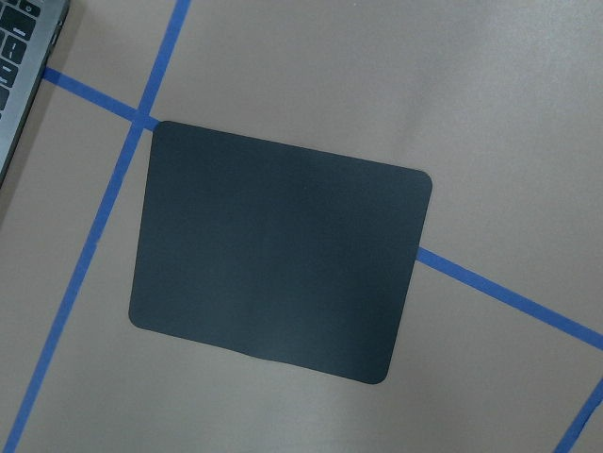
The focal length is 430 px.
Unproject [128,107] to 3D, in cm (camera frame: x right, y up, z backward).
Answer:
(-13.1, 8.9, -33.0)

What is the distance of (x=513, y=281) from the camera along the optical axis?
0.315 metres

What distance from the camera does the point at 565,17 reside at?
0.945ft

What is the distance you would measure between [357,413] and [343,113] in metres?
0.230

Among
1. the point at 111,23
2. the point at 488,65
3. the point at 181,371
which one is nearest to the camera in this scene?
the point at 488,65

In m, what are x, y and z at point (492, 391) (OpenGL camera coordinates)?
(0.144, -0.125, -0.327)

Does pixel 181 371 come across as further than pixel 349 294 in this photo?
Yes

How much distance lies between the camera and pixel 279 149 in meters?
0.321

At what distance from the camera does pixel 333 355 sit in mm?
337

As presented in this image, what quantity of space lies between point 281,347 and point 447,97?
22.2 cm

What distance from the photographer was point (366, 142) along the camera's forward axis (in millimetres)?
314

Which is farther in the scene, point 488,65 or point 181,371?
point 181,371

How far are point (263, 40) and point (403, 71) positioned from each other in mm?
102

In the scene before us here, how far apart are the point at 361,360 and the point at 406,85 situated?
0.207 meters

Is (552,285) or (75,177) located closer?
(552,285)

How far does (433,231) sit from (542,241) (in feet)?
0.248

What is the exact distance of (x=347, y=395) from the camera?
0.340 meters

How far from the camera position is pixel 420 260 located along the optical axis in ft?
1.050

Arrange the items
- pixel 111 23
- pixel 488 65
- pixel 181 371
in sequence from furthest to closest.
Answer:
pixel 181 371 → pixel 111 23 → pixel 488 65

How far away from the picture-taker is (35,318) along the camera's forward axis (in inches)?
14.27

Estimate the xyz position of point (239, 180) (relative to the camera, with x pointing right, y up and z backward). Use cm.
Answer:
(-4.7, 3.3, -32.7)

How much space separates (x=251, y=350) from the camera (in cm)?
34.4

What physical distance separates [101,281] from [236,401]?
146 mm
